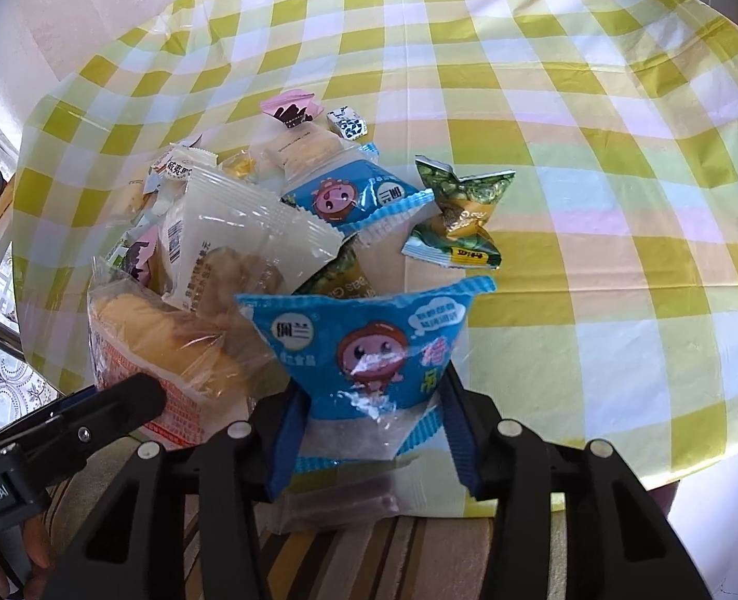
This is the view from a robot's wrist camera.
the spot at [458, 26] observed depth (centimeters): 27
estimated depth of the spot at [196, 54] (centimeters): 35
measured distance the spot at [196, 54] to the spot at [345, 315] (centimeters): 55
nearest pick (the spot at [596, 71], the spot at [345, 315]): spot at [345, 315]
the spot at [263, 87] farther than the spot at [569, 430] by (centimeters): 19
